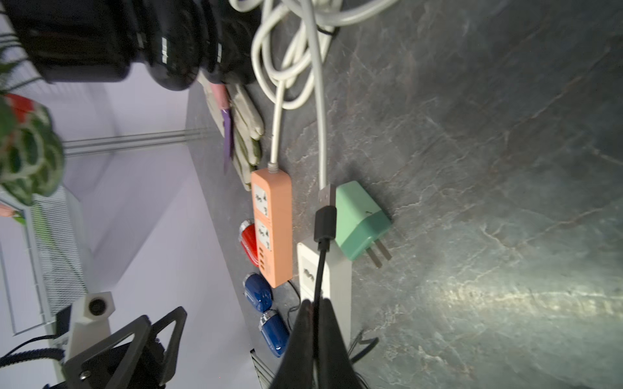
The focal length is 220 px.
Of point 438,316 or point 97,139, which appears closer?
point 438,316

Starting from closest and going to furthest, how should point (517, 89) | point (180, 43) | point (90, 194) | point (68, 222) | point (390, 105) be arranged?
point (517, 89)
point (390, 105)
point (180, 43)
point (68, 222)
point (90, 194)

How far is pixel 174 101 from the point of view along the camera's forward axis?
613 mm

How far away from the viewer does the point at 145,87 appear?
0.532 metres

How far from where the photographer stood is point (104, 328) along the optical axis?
0.260 meters

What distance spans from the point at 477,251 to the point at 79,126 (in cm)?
86.8

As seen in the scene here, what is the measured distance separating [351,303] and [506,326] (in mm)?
134

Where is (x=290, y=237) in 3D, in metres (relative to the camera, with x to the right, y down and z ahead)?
(-0.031, 0.061, 0.297)

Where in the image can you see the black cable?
(320, 269)

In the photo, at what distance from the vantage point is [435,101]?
12.5cm

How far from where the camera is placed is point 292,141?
0.245 meters

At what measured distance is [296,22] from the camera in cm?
19.2

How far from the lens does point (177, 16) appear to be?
0.186 metres

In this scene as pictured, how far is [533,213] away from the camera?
10.4 centimetres

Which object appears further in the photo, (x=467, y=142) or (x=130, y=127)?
(x=130, y=127)

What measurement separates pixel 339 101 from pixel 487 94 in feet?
0.329

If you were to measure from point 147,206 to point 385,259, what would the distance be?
2.527ft

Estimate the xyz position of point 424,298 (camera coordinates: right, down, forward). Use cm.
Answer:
(8.2, 7.5, 16.1)
